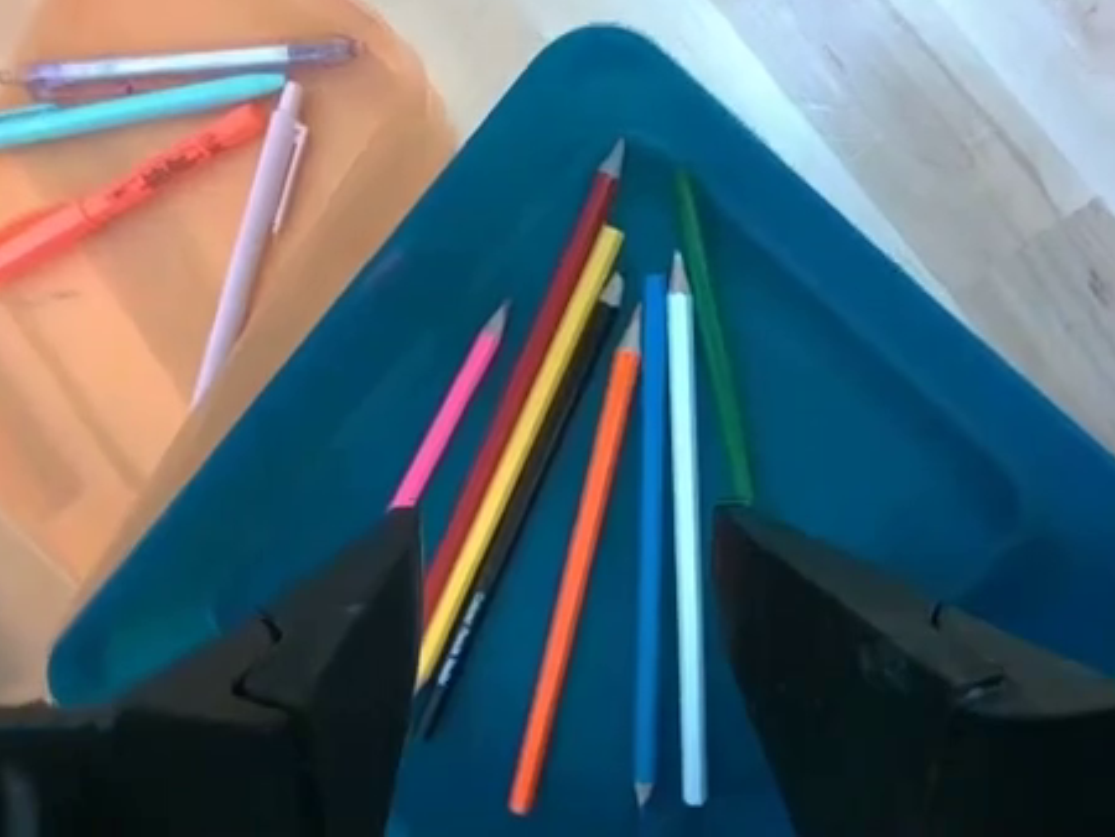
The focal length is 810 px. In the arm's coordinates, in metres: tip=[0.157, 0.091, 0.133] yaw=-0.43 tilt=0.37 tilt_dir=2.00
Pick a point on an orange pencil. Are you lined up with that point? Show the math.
Orange pencil: at (623, 375)
Where the gripper would land: (655, 404)
Error right in the picture ≈ -0.010 m
Error up in the picture ≈ 0.009 m
Picture right, in the arm's axes = (cos(yaw), sin(yaw)) = (cos(-0.43), sin(-0.43)) = (0.909, -0.417)
Picture up, in the arm's axes = (-sin(yaw), cos(yaw)) = (0.417, 0.909)
Move = error right × picture right + error up × picture up = -0.010 × (0.909, -0.417) + 0.009 × (0.417, 0.909) = (-0.005, 0.012) m
Goal = tip + move = (0.157, 0.091) + (-0.005, 0.012) = (0.152, 0.103) m
Distance to move = √((-0.005)² + 0.012²) = 0.013 m
Lined up (within 0.02 m)? 0.013 < 0.02, so yes
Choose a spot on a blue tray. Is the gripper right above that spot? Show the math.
Blue tray: at (925, 464)
Where the gripper would land: (655, 404)
Error right in the picture ≈ 0.077 m
Error up in the picture ≈ -0.015 m
Picture right, in the arm's axes = (cos(yaw), sin(yaw)) = (cos(-0.43), sin(-0.43)) = (0.909, -0.417)
Picture up, in the arm's axes = (-sin(yaw), cos(yaw)) = (0.417, 0.909)
Move = error right × picture right + error up × picture up = 0.077 × (0.909, -0.417) + (-0.015) × (0.417, 0.909) = (0.064, -0.046) m
Goal = tip + move = (0.157, 0.091) + (0.064, -0.046) = (0.221, 0.045) m
Distance to move = √(0.064² + (-0.046)²) = 0.079 m
Lined up (within 0.02 m)? 0.079 ≥ 0.02, so no
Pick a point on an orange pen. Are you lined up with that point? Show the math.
Orange pen: at (50, 229)
Where the gripper would land: (655, 404)
Error right in the picture ≈ -0.224 m
Error up in the picture ≈ 0.058 m
Picture right, in the arm's axes = (cos(yaw), sin(yaw)) = (cos(-0.43), sin(-0.43)) = (0.909, -0.417)
Picture up, in the arm's axes = (-sin(yaw), cos(yaw)) = (0.417, 0.909)
Move = error right × picture right + error up × picture up = -0.224 × (0.909, -0.417) + 0.058 × (0.417, 0.909) = (-0.179, 0.146) m
Goal = tip + move = (0.157, 0.091) + (-0.179, 0.146) = (-0.022, 0.237) m
Distance to move = √((-0.179)² + 0.146²) = 0.231 m
Lined up (within 0.02 m)? 0.231 ≥ 0.02, so no
